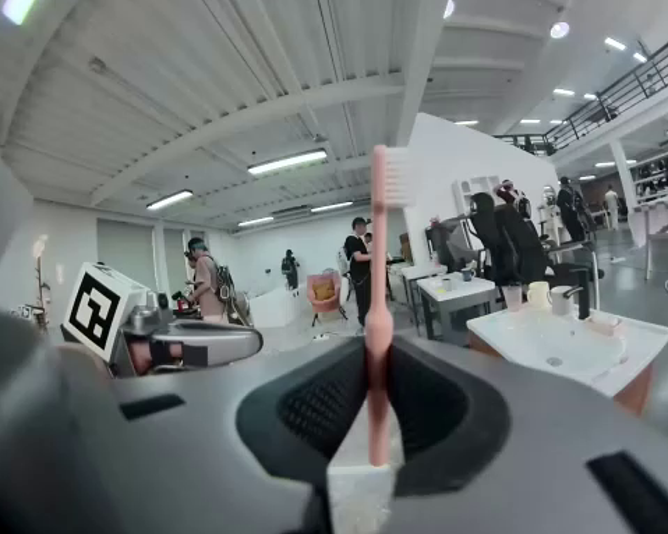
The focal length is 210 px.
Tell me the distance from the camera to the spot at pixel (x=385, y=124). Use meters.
2.54
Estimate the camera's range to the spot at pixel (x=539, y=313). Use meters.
0.60
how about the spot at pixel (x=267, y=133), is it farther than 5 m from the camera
no
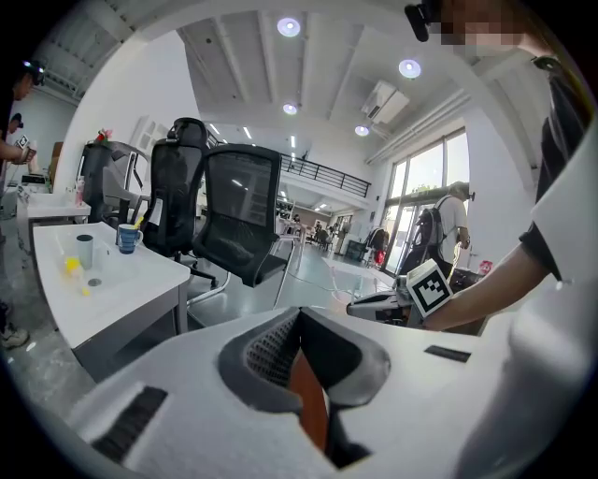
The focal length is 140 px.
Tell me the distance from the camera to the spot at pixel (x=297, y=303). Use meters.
1.30
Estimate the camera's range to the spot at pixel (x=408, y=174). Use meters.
3.94
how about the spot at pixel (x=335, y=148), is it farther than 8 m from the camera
no
